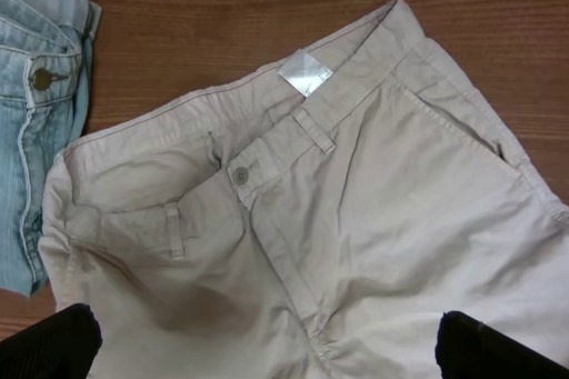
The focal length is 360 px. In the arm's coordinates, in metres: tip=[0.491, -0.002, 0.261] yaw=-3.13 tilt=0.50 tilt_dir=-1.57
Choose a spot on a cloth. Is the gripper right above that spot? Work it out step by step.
Cloth: at (278, 222)
Spot straight below the gripper: (263, 242)
Gap right in the picture ≈ 0.014 m
Gap up in the picture ≈ 0.020 m
Picture right, in the arm's axes = (cos(yaw), sin(yaw)) = (cos(-3.13), sin(-3.13)) = (-1.000, -0.012)
Picture up, in the arm's axes = (-sin(yaw), cos(yaw)) = (0.012, -1.000)
Move = gap right × picture right + gap up × picture up = 0.014 × (-1.000, -0.012) + 0.020 × (0.012, -1.000) = (-0.014, -0.020) m
Goal = tip + move = (0.491, -0.002) + (-0.014, -0.020) = (0.477, -0.022) m
Length of the move = √((-0.014)² + (-0.020)²) = 0.024 m
Lined up (within 0.02 m)? 0.024 ≥ 0.02, so no
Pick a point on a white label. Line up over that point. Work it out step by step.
White label: at (302, 69)
Spot straight below the gripper: (263, 242)
Gap right in the picture ≈ 0.037 m
Gap up in the picture ≈ 0.176 m
Picture right, in the arm's axes = (cos(yaw), sin(yaw)) = (cos(-3.13), sin(-3.13)) = (-1.000, -0.012)
Picture up, in the arm's axes = (-sin(yaw), cos(yaw)) = (0.012, -1.000)
Move = gap right × picture right + gap up × picture up = 0.037 × (-1.000, -0.012) + 0.176 × (0.012, -1.000) = (-0.035, -0.176) m
Goal = tip + move = (0.491, -0.002) + (-0.035, -0.176) = (0.456, -0.178) m
Length of the move = √((-0.035)² + (-0.176)²) = 0.179 m
Lined up already (within 0.02 m)? 0.179 ≥ 0.02, so no
